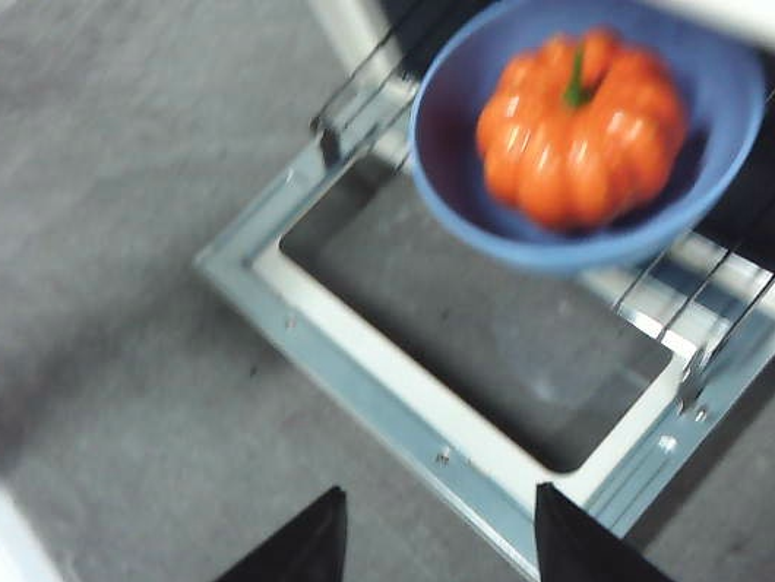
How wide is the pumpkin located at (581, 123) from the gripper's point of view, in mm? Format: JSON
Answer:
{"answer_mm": 80}
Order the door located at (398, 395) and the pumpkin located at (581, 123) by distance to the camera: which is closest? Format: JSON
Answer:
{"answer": "pumpkin"}
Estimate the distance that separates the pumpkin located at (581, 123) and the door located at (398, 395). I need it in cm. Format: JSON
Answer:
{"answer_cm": 15.7}
